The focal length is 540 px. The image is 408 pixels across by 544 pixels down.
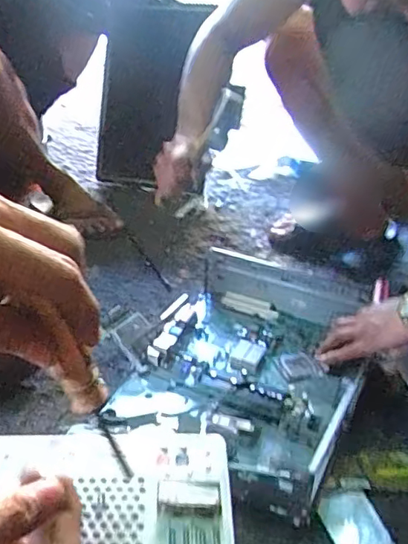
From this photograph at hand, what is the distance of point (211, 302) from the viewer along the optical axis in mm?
1008

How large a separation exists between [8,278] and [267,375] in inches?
26.09

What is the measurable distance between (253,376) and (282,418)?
0.09 m

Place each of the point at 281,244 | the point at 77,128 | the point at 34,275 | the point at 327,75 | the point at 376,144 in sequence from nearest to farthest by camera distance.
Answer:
the point at 34,275, the point at 327,75, the point at 376,144, the point at 281,244, the point at 77,128

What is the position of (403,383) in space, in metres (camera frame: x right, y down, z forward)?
(0.304, 0.174, 0.864)

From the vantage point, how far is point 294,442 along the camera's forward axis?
2.418 feet

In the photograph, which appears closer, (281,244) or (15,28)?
(281,244)

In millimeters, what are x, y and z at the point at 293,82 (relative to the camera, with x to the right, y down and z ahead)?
(160, -347, 1041)

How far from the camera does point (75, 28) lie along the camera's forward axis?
1.30 meters

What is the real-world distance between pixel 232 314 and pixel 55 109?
1.42 meters

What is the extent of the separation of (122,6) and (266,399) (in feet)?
2.96

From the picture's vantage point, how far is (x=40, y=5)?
4.311ft

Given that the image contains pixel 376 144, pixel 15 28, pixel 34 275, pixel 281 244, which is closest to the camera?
pixel 34 275

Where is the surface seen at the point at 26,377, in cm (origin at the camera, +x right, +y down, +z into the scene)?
(-28.5, 17.0, 82.3)

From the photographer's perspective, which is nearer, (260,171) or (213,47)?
(213,47)

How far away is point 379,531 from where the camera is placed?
2.139 ft

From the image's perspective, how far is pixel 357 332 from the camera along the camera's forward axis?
0.74 metres

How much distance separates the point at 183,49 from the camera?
115.1 centimetres

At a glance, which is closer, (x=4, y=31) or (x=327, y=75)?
(x=327, y=75)

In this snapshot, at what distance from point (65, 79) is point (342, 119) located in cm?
77.0

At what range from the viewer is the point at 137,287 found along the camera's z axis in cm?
107.9

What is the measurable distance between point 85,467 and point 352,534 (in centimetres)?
40.8

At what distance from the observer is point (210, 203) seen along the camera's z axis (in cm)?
140.3
